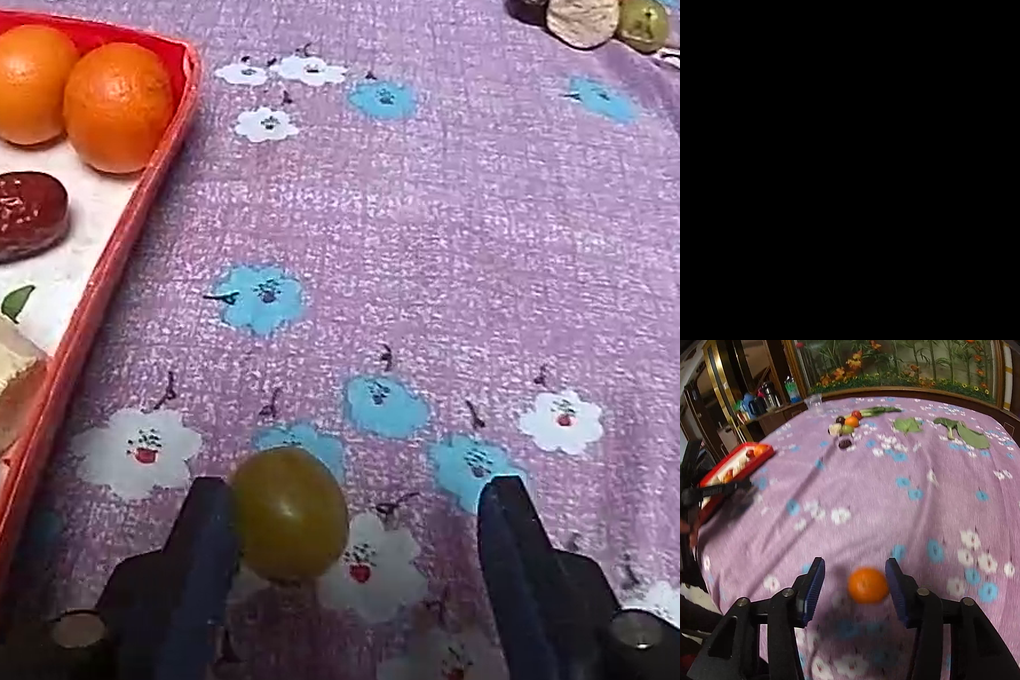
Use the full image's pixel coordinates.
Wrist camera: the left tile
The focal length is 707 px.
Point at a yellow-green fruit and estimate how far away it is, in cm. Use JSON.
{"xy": [288, 513], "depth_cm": 12.4}
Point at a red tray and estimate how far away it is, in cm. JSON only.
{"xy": [116, 238], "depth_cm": 14.3}
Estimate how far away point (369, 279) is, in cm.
18.4
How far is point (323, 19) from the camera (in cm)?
26.4
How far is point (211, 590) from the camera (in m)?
0.097
